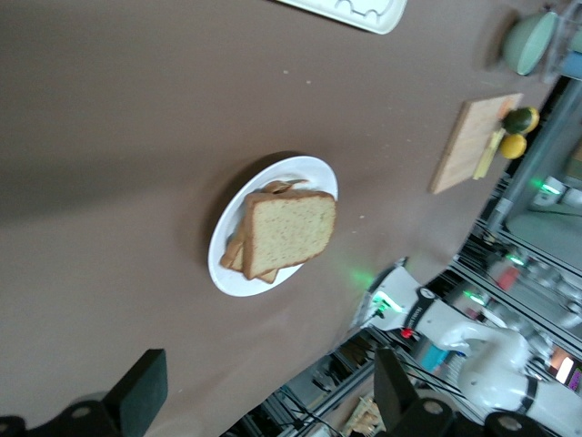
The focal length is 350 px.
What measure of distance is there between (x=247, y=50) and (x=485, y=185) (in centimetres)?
118.9

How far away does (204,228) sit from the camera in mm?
439

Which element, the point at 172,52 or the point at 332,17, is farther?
the point at 332,17

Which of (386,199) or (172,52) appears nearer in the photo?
(172,52)

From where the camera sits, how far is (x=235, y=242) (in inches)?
17.61

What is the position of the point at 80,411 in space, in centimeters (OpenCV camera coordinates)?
(-6.2, 5.5, 10.2)

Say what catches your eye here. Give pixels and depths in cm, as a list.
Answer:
- plate (314, 176): 49.5 cm

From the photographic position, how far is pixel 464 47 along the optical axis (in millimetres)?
646

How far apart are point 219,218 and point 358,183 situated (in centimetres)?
29.6

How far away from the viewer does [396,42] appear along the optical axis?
1.654ft

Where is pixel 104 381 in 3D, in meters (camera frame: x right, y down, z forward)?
(-0.247, 0.208, 0.455)

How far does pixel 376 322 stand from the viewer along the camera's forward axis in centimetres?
105.7

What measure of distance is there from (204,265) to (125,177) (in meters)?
0.18

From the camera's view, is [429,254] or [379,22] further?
[429,254]

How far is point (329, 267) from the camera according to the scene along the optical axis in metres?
0.74

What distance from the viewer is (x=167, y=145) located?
0.35 m

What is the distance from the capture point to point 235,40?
33.8cm

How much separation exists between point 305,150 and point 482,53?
491 mm
